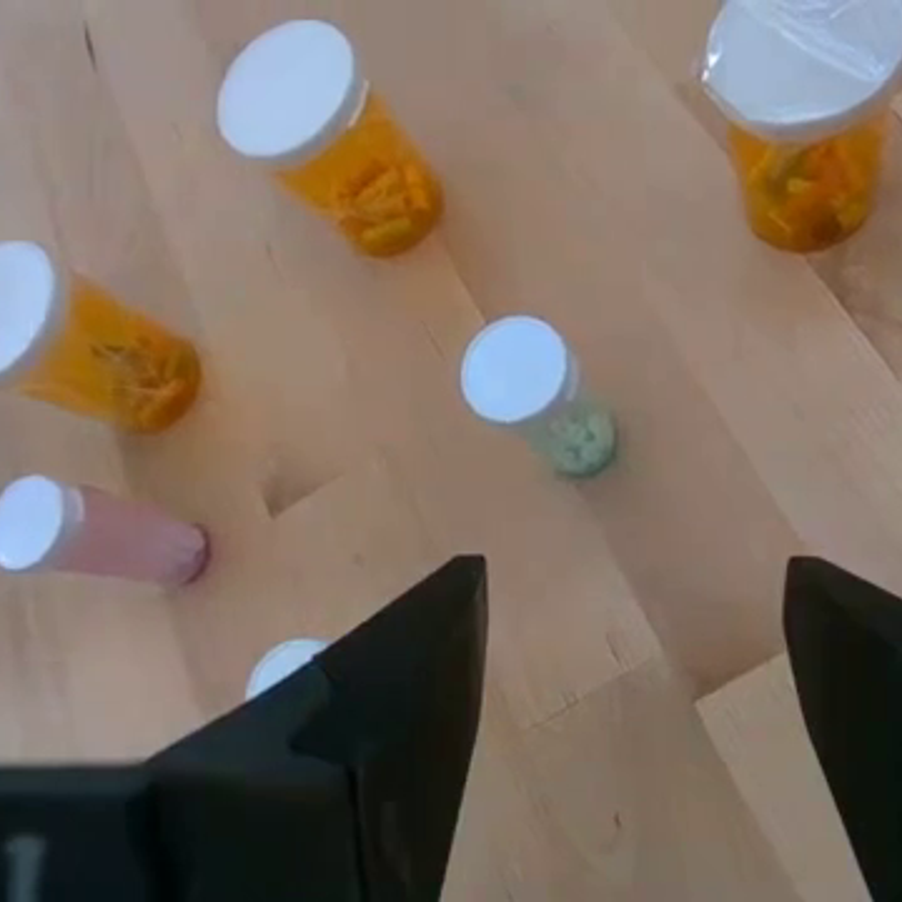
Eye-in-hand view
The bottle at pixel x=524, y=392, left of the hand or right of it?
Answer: left
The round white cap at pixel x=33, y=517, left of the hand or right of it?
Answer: left
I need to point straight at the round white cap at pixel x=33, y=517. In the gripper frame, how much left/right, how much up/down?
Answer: left 15.4 cm, down 3.9 cm
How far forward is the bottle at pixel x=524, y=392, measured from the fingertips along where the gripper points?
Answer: about 8.3 cm
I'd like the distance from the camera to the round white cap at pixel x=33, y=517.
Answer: about 21.9 cm
